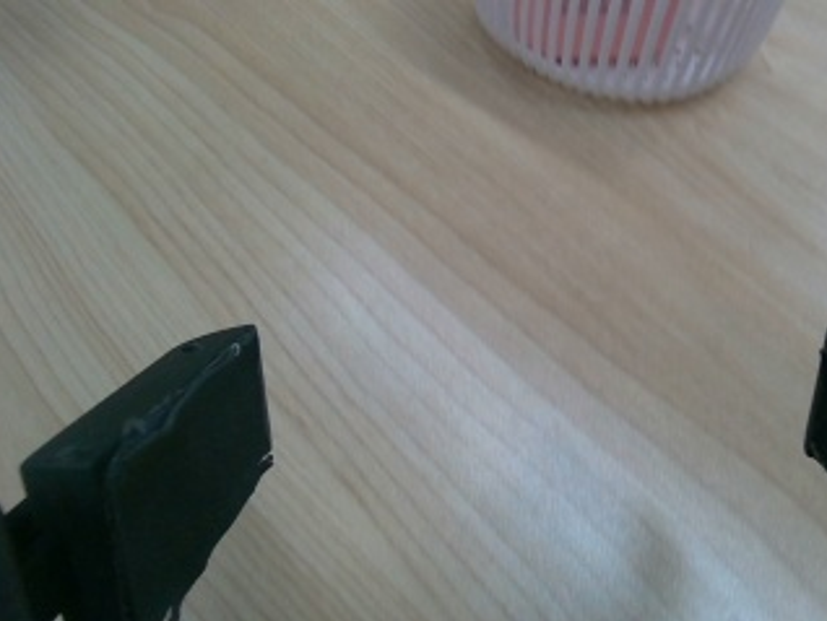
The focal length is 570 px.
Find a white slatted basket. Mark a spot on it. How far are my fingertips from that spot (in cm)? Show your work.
Where the fingertips would meet: pixel (530, 344), depth ≈ 11.2 cm
White slatted basket: pixel (638, 50), depth ≈ 19.5 cm
Forward = object depth − fingertip depth = 19.5 − 11.2 = 8.3 cm
Right of the fingertips ≈ 4.4 cm
Down from the fingertips ≈ -9.7 cm
Distance = √(forward² + right² + down²) = √(8.3² + 4.4² + (-9.7)²) = 13.5 cm
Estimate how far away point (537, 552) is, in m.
0.136
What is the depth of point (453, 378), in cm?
16.0
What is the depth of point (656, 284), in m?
0.176
